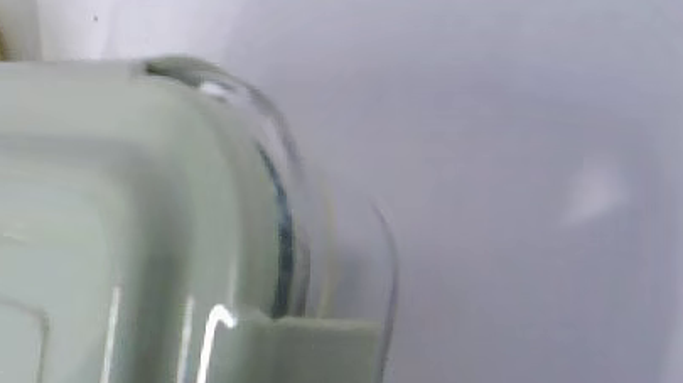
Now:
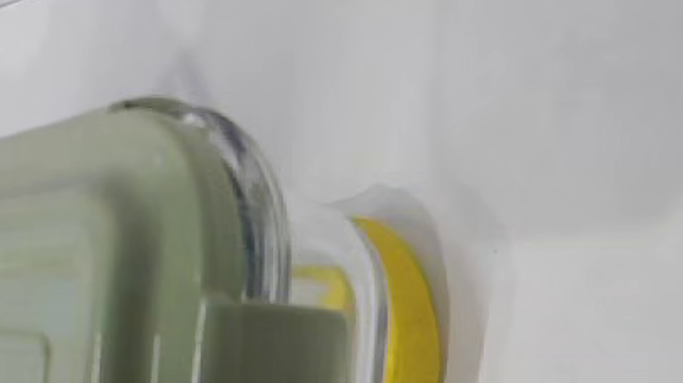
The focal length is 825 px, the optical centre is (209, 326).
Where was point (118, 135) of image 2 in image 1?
moved
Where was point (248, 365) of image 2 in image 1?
moved
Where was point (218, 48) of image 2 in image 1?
out of view
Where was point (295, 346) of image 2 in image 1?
moved
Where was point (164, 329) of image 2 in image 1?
moved
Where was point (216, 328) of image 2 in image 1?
moved
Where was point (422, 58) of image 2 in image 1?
out of view
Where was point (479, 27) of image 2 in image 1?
out of view
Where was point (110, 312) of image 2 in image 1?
moved
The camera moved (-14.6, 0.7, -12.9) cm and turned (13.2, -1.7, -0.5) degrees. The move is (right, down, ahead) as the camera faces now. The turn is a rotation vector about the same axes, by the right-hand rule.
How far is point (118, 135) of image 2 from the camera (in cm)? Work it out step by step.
Same point in image 1: it moved, so can't triangulate
Depth by eye ≈ 12.4 cm
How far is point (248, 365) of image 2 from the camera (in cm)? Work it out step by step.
Same point in image 1: it moved, so can't triangulate
Depth by eye ≈ 10.8 cm
